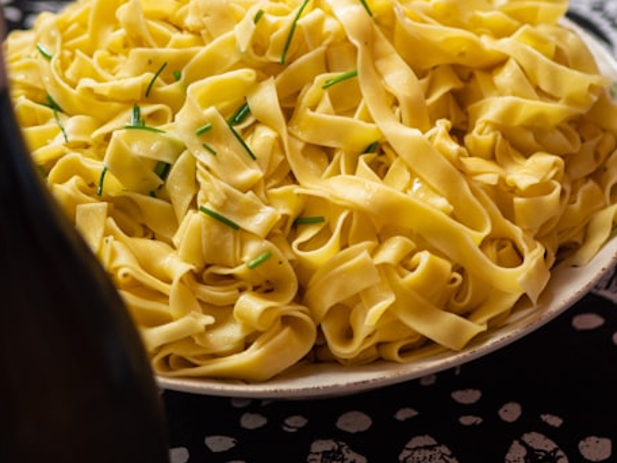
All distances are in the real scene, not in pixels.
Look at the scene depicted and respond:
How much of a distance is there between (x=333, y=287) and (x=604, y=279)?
0.57 feet

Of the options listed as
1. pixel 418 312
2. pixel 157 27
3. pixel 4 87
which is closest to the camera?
pixel 4 87

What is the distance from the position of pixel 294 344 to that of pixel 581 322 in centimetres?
20

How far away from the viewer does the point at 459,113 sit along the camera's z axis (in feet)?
2.45

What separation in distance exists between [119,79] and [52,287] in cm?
27

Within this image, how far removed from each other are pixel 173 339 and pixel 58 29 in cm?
26

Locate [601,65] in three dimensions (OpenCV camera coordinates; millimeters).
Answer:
(181, -102, 806)

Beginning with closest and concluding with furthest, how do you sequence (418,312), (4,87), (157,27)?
(4,87) → (418,312) → (157,27)

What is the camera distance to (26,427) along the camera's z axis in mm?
485

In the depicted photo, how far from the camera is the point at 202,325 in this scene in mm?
630

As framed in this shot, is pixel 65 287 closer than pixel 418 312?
Yes

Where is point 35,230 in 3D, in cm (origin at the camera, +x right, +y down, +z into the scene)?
(-10, 0, 47)

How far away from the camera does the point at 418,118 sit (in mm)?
713

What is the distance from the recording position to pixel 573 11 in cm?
100

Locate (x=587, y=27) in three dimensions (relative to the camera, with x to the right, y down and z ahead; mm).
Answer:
(213, -155, 988)

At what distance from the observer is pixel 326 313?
65cm

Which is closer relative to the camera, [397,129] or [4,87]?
[4,87]

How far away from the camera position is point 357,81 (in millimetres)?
713

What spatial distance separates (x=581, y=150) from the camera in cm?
74

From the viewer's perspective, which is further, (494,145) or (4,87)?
(494,145)

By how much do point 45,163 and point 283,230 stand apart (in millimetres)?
142

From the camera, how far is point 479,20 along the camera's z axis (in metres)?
0.77

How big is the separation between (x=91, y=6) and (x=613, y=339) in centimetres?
36
